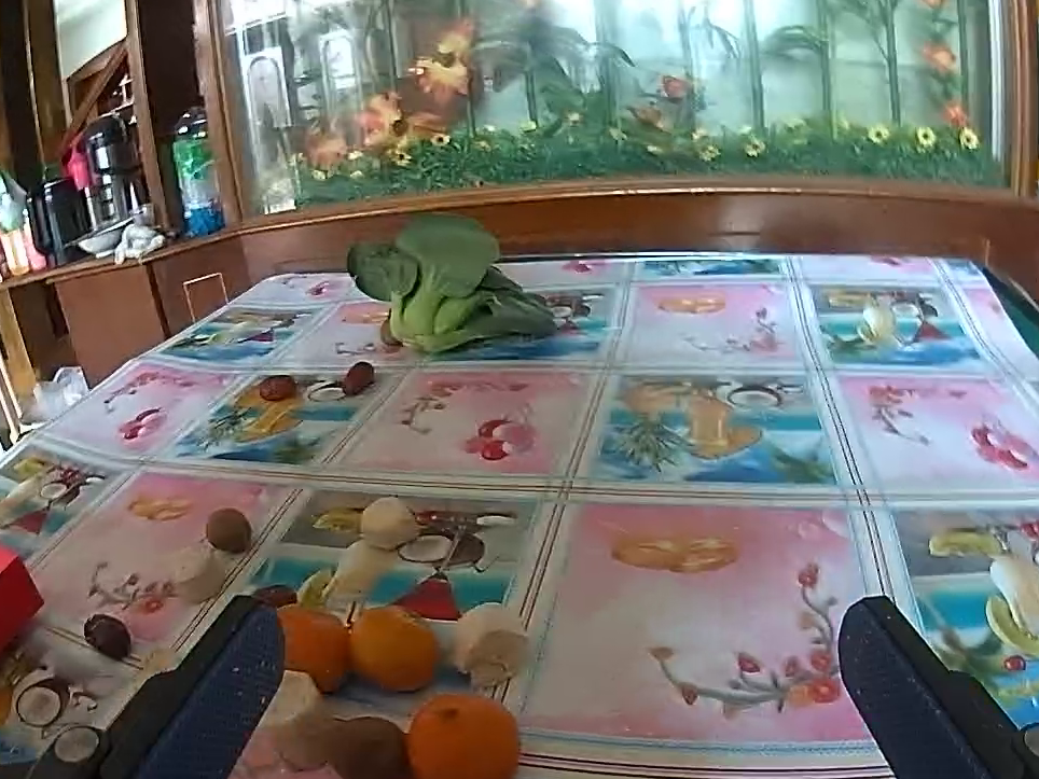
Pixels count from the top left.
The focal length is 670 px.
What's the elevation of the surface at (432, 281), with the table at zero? The surface at (432, 281) is 5.5 cm above the table.
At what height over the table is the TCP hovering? To bring its tips level with the table, the hand must descend 9.3 cm.
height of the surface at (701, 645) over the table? Measured up from the table, the surface at (701, 645) is at 0.0 cm.
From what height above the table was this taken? The lens's height over the table is 18.5 cm.
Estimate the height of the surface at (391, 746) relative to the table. The surface at (391, 746) is 1.6 cm above the table.
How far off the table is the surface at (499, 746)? Relative to the table, the height of the surface at (499, 746) is 2.2 cm.
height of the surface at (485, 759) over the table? The surface at (485, 759) is 2.1 cm above the table.
